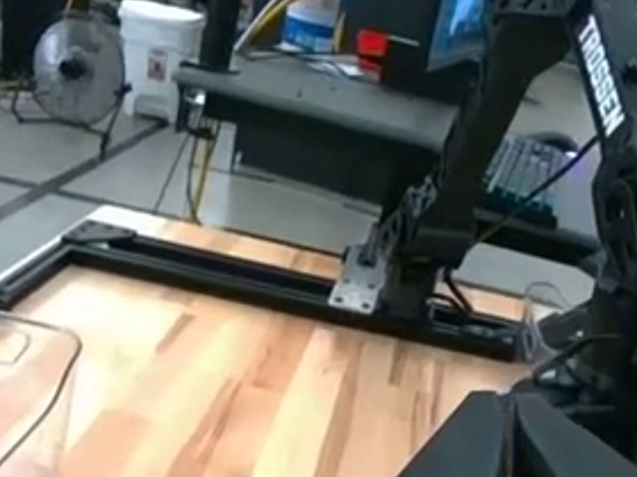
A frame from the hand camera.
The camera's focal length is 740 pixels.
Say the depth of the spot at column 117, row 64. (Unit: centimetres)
376.1 centimetres

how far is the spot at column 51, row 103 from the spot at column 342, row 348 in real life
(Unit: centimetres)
318.8 centimetres

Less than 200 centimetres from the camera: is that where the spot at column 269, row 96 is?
yes

